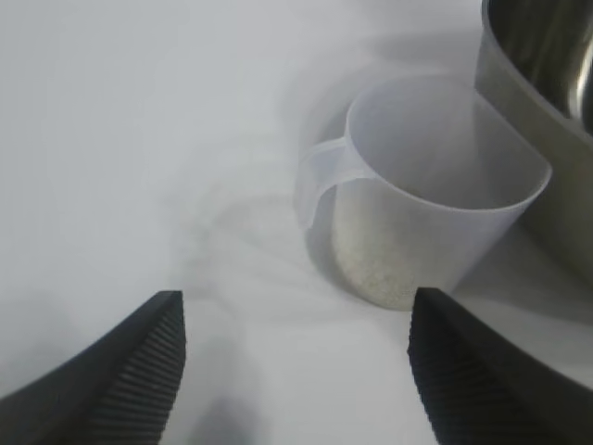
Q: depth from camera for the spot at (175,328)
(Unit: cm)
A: 11.4 centimeters.
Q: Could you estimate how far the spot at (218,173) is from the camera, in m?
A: 0.252 meters.
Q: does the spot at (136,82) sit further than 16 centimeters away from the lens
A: Yes.
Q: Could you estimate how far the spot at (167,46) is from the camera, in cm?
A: 32.6 centimeters.
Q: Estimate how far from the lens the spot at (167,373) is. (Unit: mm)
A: 109 millimeters.
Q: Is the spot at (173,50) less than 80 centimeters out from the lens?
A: Yes.
